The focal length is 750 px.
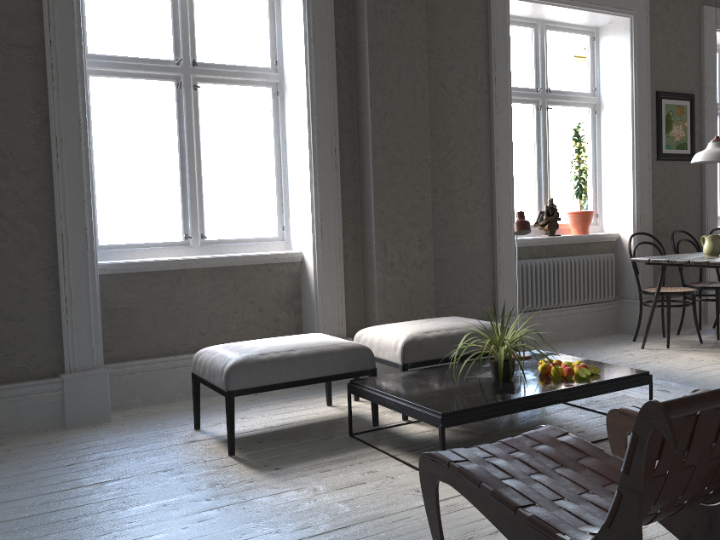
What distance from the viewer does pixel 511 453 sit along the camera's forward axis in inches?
95.2

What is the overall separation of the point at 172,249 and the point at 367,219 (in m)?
1.29

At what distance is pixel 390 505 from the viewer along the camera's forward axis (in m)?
2.95

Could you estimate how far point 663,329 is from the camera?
634 cm

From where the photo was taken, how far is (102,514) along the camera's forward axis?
3.02 m

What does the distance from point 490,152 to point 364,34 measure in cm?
138

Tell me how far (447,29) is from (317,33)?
1.08m

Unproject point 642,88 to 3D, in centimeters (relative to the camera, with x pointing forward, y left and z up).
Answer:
(644, -247, 159)

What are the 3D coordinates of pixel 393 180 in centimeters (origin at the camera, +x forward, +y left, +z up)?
(508, -23, 61)

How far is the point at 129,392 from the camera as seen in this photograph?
15.5 ft

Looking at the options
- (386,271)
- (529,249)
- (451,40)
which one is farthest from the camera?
(529,249)

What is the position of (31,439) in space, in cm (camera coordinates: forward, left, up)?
(415, 175, -90)

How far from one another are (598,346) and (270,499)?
380cm

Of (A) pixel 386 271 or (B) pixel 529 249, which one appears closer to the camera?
(A) pixel 386 271

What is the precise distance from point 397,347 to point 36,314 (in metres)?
2.00

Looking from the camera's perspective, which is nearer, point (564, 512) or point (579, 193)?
point (564, 512)

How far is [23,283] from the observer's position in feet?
13.9

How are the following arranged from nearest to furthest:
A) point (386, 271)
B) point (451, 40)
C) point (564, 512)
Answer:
1. point (564, 512)
2. point (386, 271)
3. point (451, 40)

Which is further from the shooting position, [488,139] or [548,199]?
[548,199]

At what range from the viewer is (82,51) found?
14.1ft

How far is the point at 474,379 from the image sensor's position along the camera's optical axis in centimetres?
377

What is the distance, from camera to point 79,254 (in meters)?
4.33

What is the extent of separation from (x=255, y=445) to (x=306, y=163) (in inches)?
78.7
